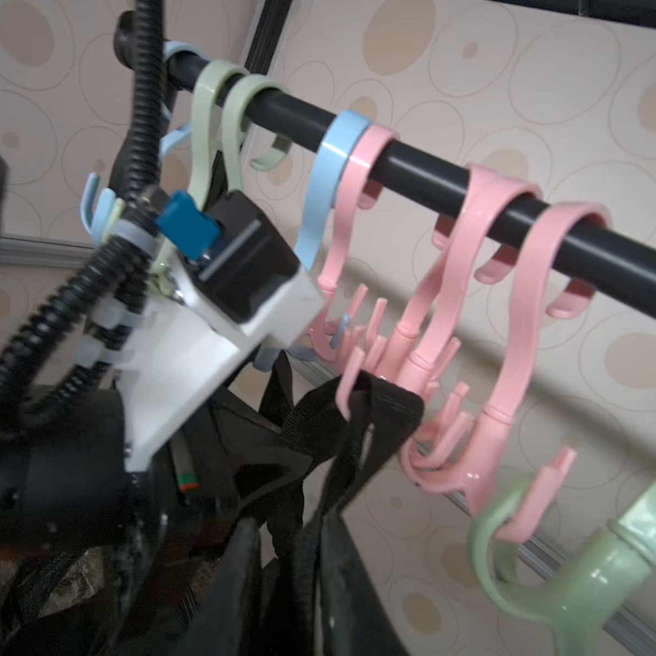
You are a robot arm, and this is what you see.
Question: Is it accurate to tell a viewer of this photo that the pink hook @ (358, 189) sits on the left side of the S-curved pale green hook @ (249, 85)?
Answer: no

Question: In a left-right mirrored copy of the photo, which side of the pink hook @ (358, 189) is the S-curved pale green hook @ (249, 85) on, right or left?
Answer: right

